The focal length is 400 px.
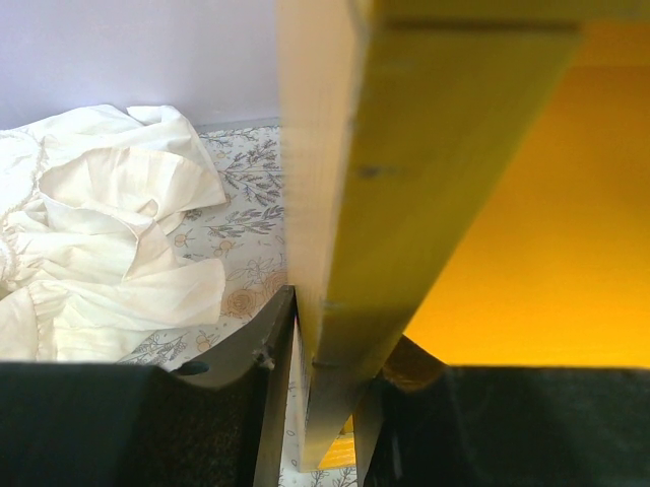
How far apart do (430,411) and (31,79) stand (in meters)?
0.539

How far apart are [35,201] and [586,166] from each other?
0.428m

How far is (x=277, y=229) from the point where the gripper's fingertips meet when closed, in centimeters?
27.5

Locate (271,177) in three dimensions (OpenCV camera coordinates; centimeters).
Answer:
(-6.5, -8.3, 45.5)

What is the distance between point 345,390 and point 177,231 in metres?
0.350

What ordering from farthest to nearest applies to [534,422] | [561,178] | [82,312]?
1. [82,312]
2. [561,178]
3. [534,422]

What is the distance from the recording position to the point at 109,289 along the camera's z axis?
0.319 meters

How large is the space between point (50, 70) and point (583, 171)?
50.9cm

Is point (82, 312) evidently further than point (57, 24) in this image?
No

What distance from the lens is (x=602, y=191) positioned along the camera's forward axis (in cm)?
25.6

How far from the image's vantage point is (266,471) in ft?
0.269

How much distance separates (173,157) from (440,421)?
0.409 m

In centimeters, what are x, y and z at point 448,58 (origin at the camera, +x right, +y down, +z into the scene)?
(1.1, -1.7, 3.5)

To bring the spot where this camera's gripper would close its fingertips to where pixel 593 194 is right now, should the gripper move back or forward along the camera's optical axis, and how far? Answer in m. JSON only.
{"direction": "forward", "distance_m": 0.105}

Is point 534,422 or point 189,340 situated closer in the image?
point 534,422

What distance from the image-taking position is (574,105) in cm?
28.1

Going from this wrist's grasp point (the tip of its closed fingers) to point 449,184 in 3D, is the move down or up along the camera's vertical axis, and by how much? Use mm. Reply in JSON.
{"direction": "up", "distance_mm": 26}

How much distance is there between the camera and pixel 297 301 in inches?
5.16

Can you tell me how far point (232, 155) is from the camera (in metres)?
0.470

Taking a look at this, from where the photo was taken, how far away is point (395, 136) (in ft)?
0.133

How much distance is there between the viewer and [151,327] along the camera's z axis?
1.075 ft

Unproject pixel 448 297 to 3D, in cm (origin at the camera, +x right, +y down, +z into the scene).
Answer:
(7.2, 2.9, 23.4)

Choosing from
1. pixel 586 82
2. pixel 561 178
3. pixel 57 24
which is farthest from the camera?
pixel 57 24

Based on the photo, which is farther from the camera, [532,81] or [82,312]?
[82,312]

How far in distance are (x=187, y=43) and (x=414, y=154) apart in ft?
1.517

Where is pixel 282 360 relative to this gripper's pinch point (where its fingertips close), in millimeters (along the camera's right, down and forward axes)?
(-8, 11, -45)

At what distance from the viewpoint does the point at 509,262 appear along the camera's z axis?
9.45 inches
